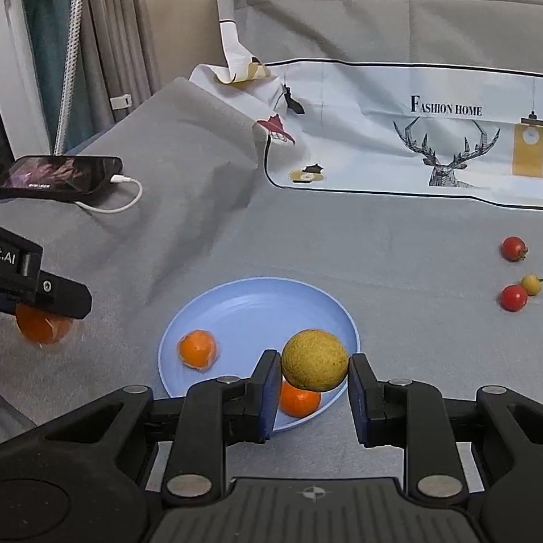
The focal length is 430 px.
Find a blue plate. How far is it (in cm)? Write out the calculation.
Location: (251, 316)
Opposite edges: (158, 350), (342, 306)
Size in pixels = sqrt((342 - 158)**2 + (350 - 306)**2) = 189 px
True size ~ 19.2 cm
Depth = focal length * true size / size in pixels = 430 * 19.2 / 189 = 43.7 cm
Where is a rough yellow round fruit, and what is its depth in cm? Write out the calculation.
Location: (314, 357)
Opposite edges: (309, 390), (319, 330)
Size in pixels = sqrt((319 - 309)**2 + (390 - 330)**2) = 61 px
True size ~ 2.0 cm
Depth = focal length * true size / size in pixels = 430 * 2.0 / 61 = 14.1 cm
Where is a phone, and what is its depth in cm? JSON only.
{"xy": [42, 177], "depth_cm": 39.1}
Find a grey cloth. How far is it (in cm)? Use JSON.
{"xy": [488, 3], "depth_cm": 55.9}
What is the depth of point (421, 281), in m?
0.50
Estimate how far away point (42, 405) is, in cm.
28.8
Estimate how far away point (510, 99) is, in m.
0.62
